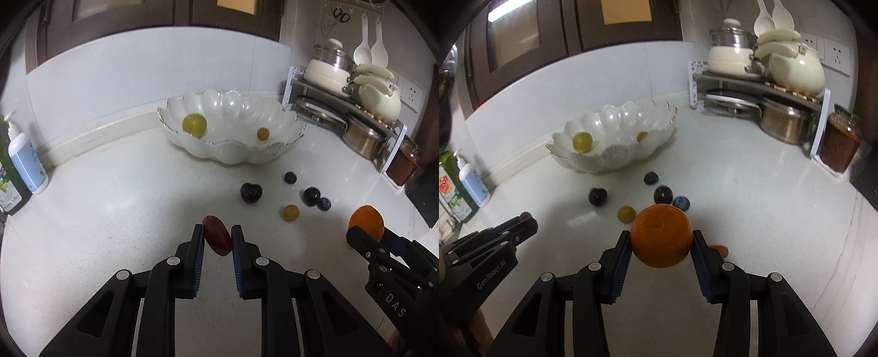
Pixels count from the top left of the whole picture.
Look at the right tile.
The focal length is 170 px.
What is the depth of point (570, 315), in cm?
12.5
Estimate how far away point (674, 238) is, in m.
0.101
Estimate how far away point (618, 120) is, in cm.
42.7
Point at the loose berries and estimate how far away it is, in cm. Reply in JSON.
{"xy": [663, 194], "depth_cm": 21.6}
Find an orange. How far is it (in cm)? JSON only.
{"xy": [661, 236], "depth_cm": 10.2}
